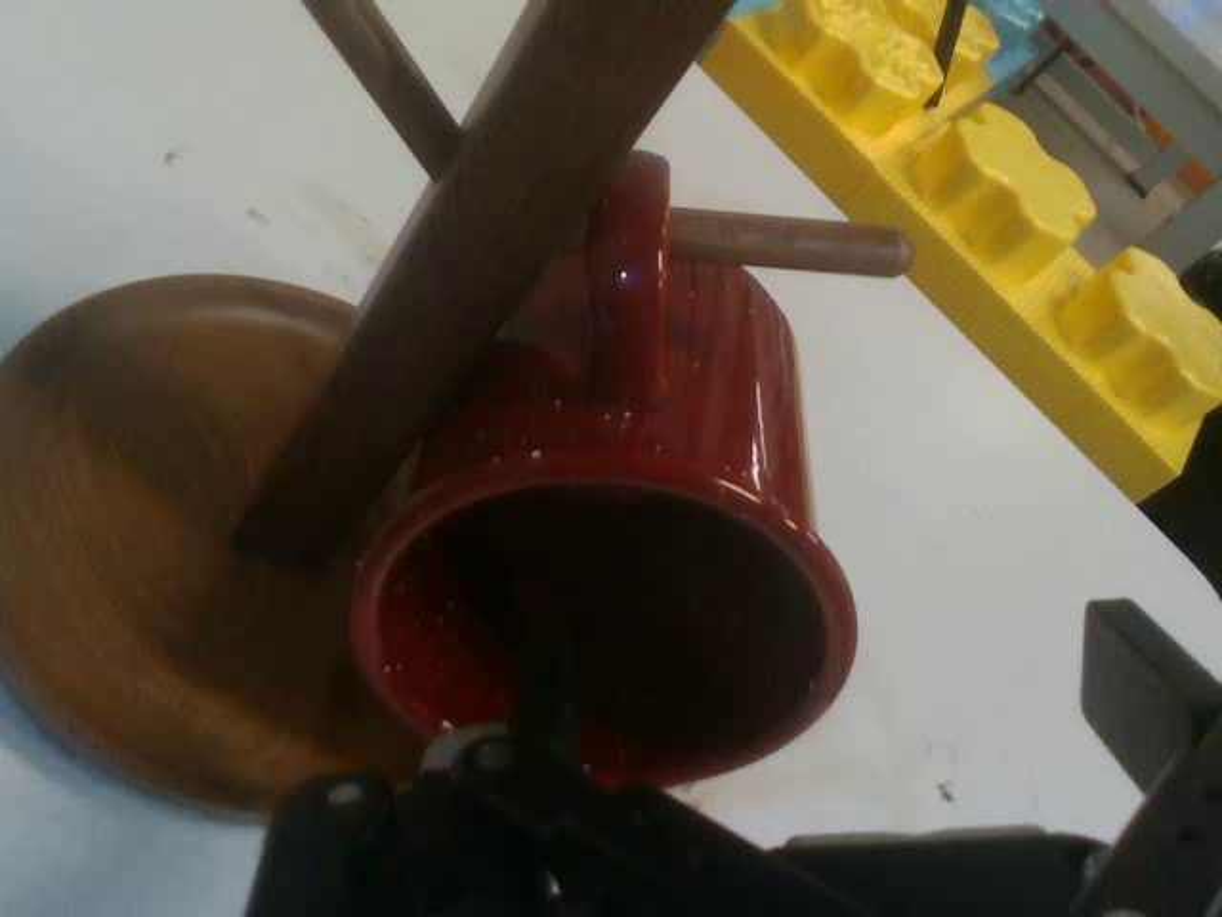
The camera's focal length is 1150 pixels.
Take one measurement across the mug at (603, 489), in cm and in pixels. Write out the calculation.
Real size ~ 9.0 cm
Opposite edges: (465, 392), (850, 662)
Apparent size = sqrt((850 - 465)**2 + (662 - 392)**2) = 470 px
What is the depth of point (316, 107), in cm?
40.1
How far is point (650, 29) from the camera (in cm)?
16.7
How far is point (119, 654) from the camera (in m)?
0.244
